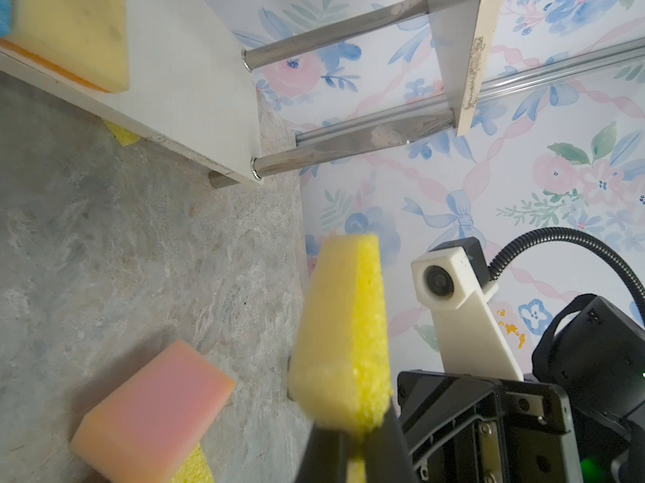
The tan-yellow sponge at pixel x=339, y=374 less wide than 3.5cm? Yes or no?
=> yes
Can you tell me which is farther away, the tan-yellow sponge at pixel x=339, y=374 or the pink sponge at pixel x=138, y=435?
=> the pink sponge
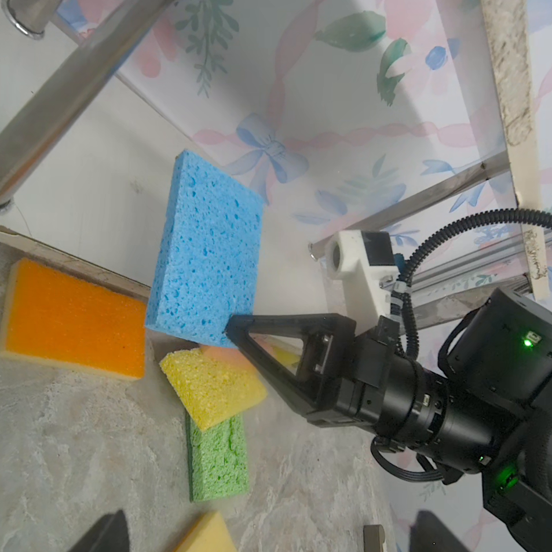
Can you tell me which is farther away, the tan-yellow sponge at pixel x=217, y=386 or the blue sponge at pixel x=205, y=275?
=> the tan-yellow sponge
